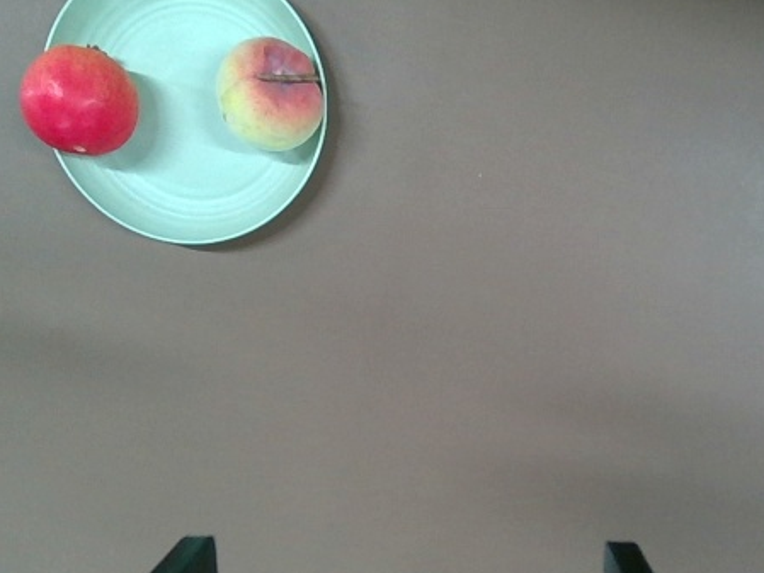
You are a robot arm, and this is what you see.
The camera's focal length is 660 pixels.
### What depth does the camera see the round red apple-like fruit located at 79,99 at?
46.9 cm

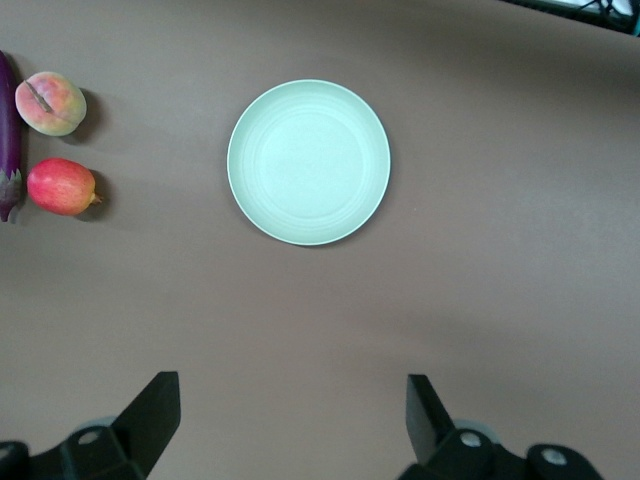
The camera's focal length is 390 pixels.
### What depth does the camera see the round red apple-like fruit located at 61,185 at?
51.2 cm

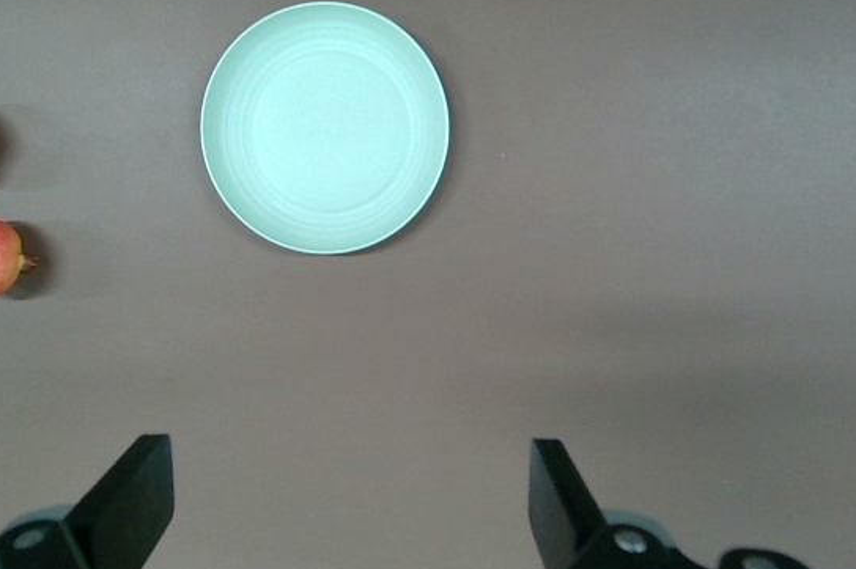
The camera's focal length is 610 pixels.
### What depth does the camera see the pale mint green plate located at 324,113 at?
56.8 cm

